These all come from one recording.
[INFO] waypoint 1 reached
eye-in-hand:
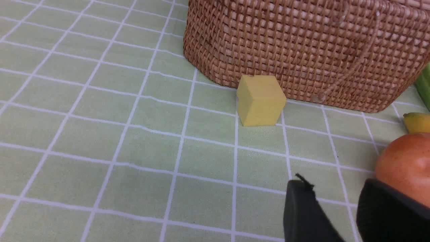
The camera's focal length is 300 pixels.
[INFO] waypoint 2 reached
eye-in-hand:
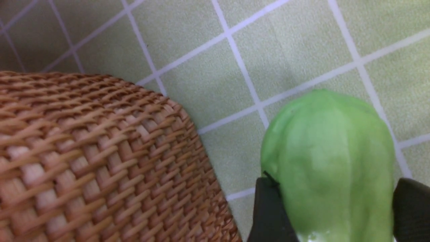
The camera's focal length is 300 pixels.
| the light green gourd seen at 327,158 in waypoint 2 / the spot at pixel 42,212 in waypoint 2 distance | 9 cm |
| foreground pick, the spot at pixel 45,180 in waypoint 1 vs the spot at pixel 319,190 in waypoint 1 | the spot at pixel 45,180 in waypoint 1 |
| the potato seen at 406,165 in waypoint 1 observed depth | 23 cm |
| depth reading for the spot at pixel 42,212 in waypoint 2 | 9 cm |
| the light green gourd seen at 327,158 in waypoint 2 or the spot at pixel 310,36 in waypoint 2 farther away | the spot at pixel 310,36 in waypoint 2 |
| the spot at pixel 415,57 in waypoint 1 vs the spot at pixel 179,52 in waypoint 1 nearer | the spot at pixel 415,57 in waypoint 1 |
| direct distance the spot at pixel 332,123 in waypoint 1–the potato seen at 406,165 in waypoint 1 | 10 cm |
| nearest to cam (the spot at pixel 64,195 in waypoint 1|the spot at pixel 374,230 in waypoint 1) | the spot at pixel 374,230 in waypoint 1 |
